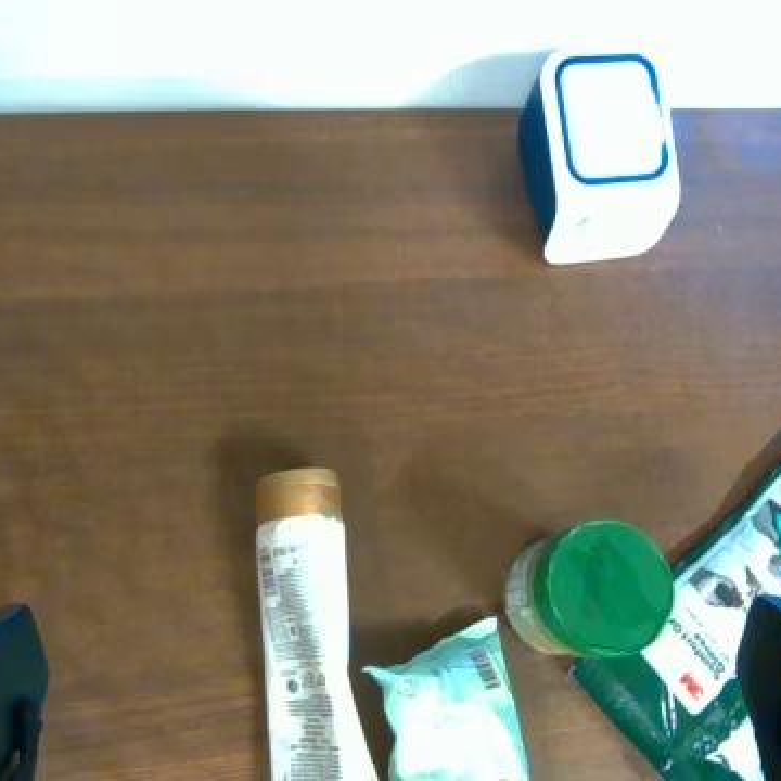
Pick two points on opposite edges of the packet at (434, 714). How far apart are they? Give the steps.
Real size ≈ 6.5 cm
Opposite edges: (390, 724), (511, 698)
Size in the image = √((511 − 390)² + (724 − 698)²) = 124 px
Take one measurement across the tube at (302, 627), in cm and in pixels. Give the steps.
Real size ≈ 4.6 cm
Opposite edges: (264, 631), (348, 623)
Size in the image = √((348 − 264)² + (631 − 623)²) = 84 px
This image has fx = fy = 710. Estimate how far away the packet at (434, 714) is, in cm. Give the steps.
Distance = focal length × real size / size in the image = 710 × 6.5 / 124 = 37.2 cm
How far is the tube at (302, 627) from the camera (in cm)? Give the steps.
Distance = focal length × real size / size in the image = 710 × 4.6 / 84 = 38.9 cm
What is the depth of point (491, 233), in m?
0.515
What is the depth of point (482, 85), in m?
0.532
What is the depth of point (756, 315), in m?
0.519
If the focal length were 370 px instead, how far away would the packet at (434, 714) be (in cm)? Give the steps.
Distance = focal length × real size / size in the image = 370 × 6.5 / 124 = 19.4 cm
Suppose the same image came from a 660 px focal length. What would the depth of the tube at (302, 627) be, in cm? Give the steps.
Distance = focal length × real size / size in the image = 660 × 4.6 / 84 = 36.1 cm
